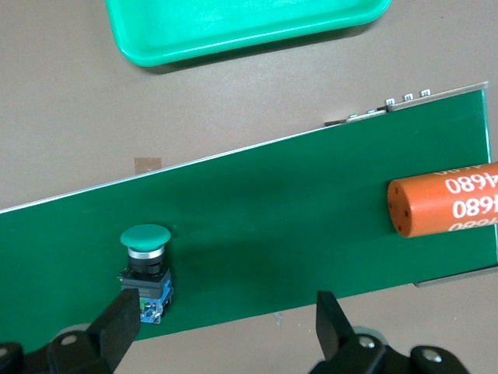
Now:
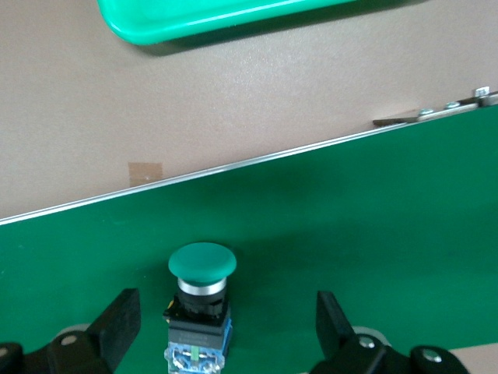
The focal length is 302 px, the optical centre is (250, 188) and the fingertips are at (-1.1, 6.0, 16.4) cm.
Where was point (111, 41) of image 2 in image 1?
[122, 63]
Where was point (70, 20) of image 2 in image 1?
[89, 46]
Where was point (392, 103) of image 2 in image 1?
[338, 109]
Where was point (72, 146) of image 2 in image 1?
[88, 145]
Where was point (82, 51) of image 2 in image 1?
[97, 70]
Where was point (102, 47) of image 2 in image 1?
[114, 68]
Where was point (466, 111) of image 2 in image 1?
[378, 115]
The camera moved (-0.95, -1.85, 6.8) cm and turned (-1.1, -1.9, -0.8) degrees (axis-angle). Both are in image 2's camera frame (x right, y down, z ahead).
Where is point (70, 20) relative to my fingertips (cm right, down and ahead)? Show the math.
Same point in image 1: (89, 46)
Lens distortion: small
Without the rotation = (89, 46) rotated by (1.1, 1.9, 0.8) degrees = (102, 39)
Parallax in x = 102 - 70 = 32 px
Pixels from centre = 102 - 250 = -148 px
Depth = (focal length × move right - pixels from centre × move ahead) / parallax = (302 × (-0.95) - (-148) × 6.8) / 32 = (-286.9 - (-1006.4)) / 32 = 719.5 / 32 = 22.5 cm
Right of the camera ≈ -13.6 cm
Down from the camera ≈ -12.6 cm
From the fingertips = (right, down, depth) - fingertips = (-13.6, -12.6, 22.5) - (-1.1, 6.0, 16.4) = (-12.5, -18.6, 6.1) cm
If I closed now, would that point be between the fingertips? no
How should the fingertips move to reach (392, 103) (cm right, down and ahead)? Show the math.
Same point in image 1: (338, 109)
Lens distortion: small
Without the rotation = (338, 109) rotated by (1.1, 1.9, 0.8) degrees = (351, 103)
Parallax in x = 351 - 392 = -41 px
Pixels from centre = 351 - 250 = 101 px
Depth = (focal length × move right - pixels from centre × move ahead) / parallax = (302 × (-0.95) - 101 × 6.8) / (-41) = (-286.9 - 686.8) / (-41) = -973.7 / (-41) = 23.7 cm
Right of the camera = (x - centre x) × depth / focal length = (392 - 250) × 23.7 / 302 = 11.1 cm
Down from the camera = (y - centre y) × depth / focal length = (103 - 188) × 23.7 / 302 = -6.7 cm
From the fingertips = (right, down, depth) - fingertips = (11.1, -6.7, 23.7) - (-1.1, 6.0, 16.4) = (12.2, -12.7, 7.3) cm
If I closed now, would that point be between the fingertips? no
